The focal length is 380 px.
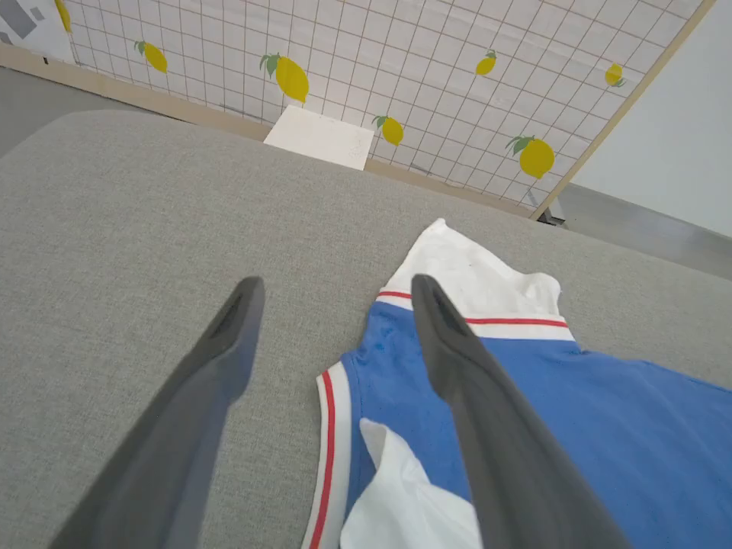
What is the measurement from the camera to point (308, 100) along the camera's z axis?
0.847 meters

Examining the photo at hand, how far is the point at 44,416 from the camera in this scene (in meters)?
0.199

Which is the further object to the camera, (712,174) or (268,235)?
(712,174)

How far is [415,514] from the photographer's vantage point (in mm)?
208

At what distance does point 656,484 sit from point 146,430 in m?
0.350

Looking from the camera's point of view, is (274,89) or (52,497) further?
(274,89)

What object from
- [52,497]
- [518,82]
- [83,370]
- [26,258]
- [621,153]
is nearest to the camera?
[52,497]

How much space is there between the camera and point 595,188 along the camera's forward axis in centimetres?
112.9

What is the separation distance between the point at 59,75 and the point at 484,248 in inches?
45.88

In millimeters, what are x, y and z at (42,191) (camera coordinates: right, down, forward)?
(-290, -75, 296)

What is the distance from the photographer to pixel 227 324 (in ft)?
0.291

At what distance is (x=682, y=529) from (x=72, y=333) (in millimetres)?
435

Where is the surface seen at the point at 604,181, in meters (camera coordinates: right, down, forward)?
(0.671, -0.264, 1.111)

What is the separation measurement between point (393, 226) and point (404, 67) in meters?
0.551

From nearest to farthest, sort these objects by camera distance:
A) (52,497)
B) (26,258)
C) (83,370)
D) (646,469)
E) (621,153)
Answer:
(52,497) → (83,370) → (26,258) → (646,469) → (621,153)

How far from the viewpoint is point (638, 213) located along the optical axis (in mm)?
1166

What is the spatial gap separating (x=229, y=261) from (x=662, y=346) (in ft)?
1.325

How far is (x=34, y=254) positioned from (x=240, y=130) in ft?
2.509

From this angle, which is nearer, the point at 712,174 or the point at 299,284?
the point at 299,284

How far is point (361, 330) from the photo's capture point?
292 mm

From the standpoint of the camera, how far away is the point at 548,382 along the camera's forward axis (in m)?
0.307

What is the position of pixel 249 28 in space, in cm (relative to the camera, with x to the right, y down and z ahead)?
(-24.5, -52.3, 74.2)

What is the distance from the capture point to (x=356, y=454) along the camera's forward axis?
0.234 metres
